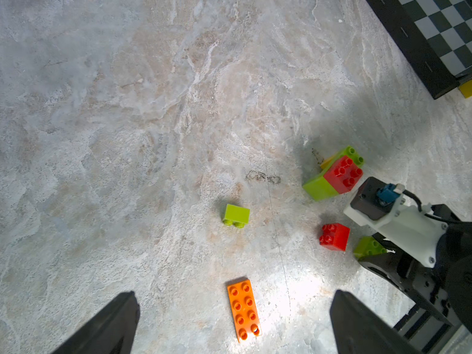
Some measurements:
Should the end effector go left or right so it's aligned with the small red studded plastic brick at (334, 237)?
Right.
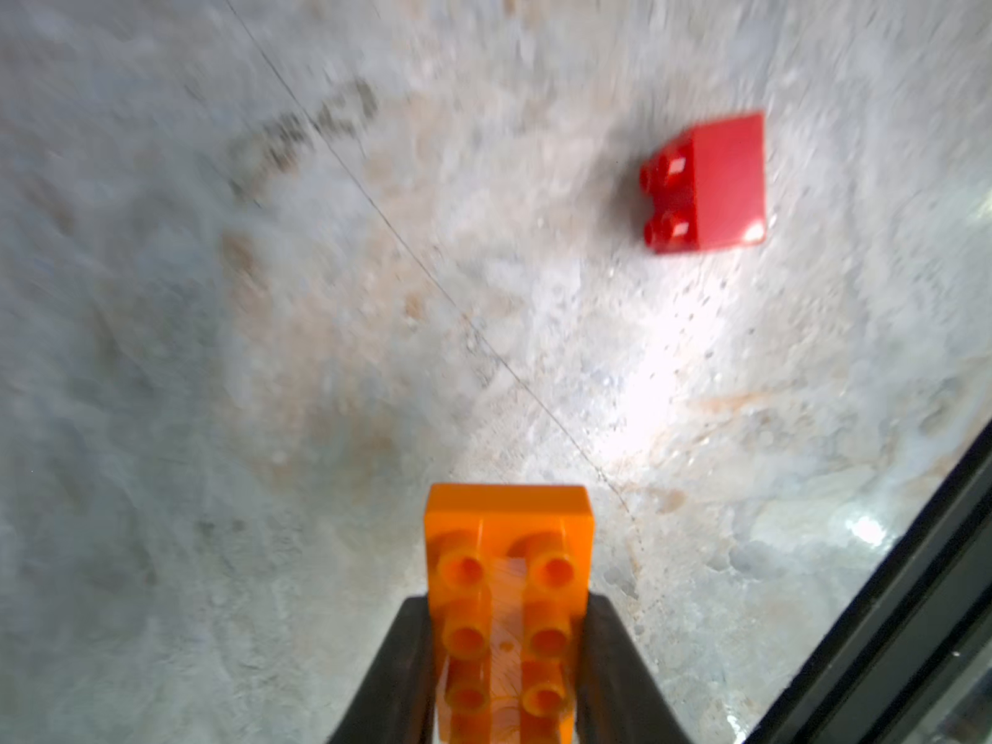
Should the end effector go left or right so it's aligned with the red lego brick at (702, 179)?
Right.
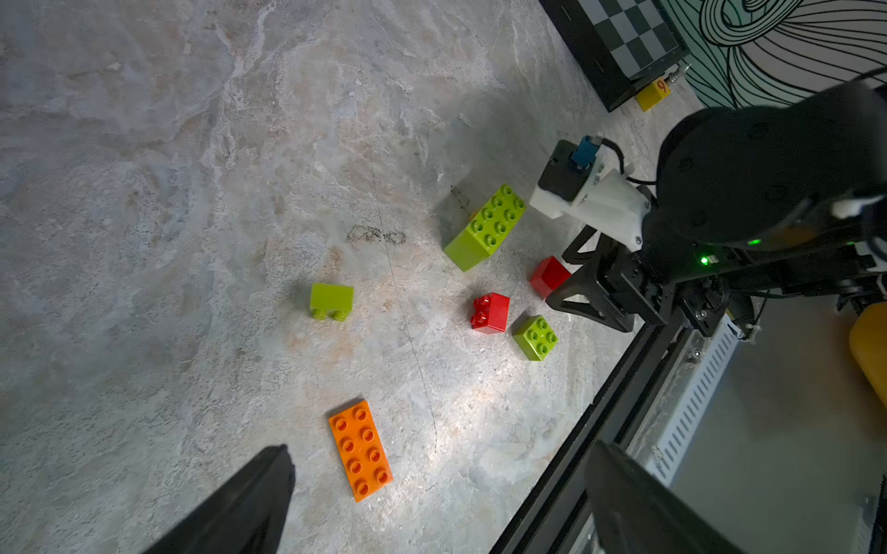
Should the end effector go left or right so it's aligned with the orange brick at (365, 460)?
Left.
